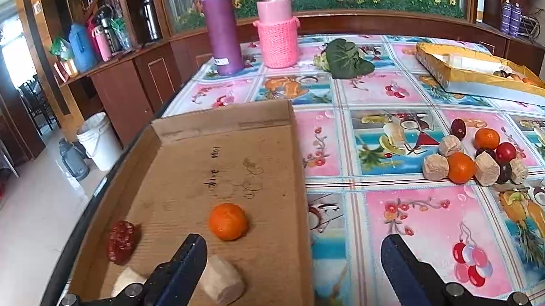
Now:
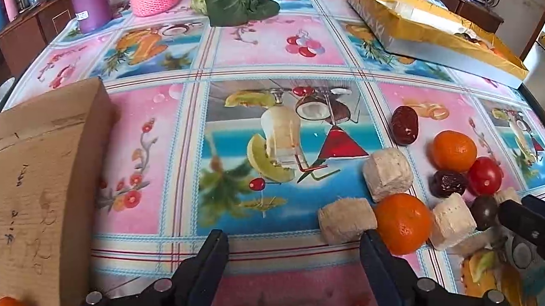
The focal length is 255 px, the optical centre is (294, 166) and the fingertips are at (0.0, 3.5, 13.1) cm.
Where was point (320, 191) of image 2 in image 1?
[419, 158]
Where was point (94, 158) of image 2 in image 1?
[295, 142]
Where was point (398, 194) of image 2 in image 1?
[456, 152]
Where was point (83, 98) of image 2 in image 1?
[273, 110]
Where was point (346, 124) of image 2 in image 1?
[427, 130]
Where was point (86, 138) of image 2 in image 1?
[293, 128]
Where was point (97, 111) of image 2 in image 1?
[292, 117]
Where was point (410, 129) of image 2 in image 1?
[461, 130]
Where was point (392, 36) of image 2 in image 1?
[448, 81]
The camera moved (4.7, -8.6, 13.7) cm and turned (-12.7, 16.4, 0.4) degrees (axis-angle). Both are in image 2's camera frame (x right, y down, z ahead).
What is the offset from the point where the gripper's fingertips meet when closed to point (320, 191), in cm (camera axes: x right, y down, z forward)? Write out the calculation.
Same point in image 1: (419, 158)
Lens distortion: large, but it mostly cancels out here
Without the rotation = (419, 158) rotated by (12.7, -16.4, -0.4) degrees = (340, 103)
Shift in y = 103 − 191 = -88 px
Pixels from centre = 103 − 166 = -63 px
Depth = (focal length × move down − pixels from centre × move ahead) / shift = (255 × (-8.6) − (-63) × 13.7) / (-88) = (-2193 − (-863.1)) / (-88) = -1329.9 / (-88) = 15.1 cm
Right of the camera = (x − centre x) × depth / focal length = (320 − 294) × 15.1 / 255 = 1.5 cm
Down from the camera = (y − centre y) × depth / focal length = (191 − 166) × 15.1 / 255 = 1.5 cm
From the fingertips = (right, down, depth) − fingertips = (1.5, 1.5, 15.1) − (0.0, 3.5, 13.1) = (1.5, -2.0, 2.0) cm
Is that point where the fingertips would close? no
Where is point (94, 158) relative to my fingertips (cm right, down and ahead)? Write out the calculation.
Same point in image 1: (295, 142)
Lens distortion: too large to triangulate
Depth ≈ 12.5 cm
Right of the camera ≈ -12.7 cm
Down from the camera ≈ -0.5 cm
From the fingertips = (right, down, depth) − fingertips = (-12.7, -0.5, 12.5) − (0.0, 3.5, 13.1) = (-12.7, -4.0, -0.6) cm
Is that point where the fingertips would close? no
